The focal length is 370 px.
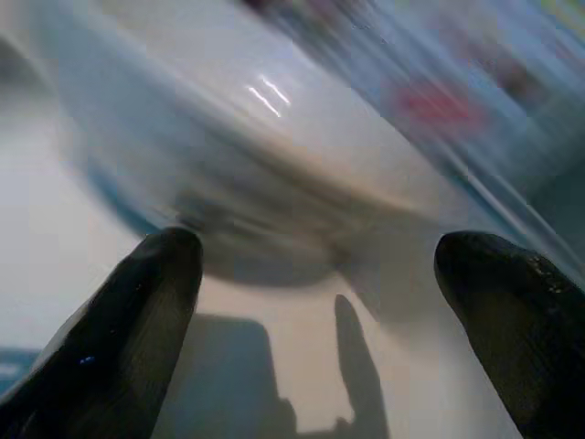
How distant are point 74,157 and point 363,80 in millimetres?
175

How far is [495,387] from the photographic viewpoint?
0.080 metres

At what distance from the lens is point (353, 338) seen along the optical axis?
0.168 meters

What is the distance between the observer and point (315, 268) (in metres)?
0.180

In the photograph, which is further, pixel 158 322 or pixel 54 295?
pixel 54 295

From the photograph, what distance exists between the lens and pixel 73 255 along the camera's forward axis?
0.379 ft

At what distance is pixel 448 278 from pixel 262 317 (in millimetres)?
73

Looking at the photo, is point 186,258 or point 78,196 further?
point 78,196

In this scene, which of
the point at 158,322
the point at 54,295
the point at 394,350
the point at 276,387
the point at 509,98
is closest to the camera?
the point at 158,322

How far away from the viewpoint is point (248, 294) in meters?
0.145

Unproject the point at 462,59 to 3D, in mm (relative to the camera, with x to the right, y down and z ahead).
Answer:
(101, -91, 219)

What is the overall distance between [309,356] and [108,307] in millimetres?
99

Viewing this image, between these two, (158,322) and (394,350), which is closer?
(158,322)

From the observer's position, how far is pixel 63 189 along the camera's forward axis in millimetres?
131

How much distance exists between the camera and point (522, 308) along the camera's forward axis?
0.224 ft

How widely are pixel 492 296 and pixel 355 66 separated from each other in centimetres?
19.5

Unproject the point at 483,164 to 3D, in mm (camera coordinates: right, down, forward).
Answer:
(122, -32, 235)

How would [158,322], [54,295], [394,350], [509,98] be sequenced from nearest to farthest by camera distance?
[158,322] → [54,295] → [394,350] → [509,98]

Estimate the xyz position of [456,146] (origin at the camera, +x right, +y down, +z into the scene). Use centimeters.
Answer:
(10.6, -4.3, 23.6)

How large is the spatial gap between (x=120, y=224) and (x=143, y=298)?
0.074 metres

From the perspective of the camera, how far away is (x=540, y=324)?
64 mm

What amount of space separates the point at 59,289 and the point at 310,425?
0.090 metres

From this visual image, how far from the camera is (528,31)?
0.203 m
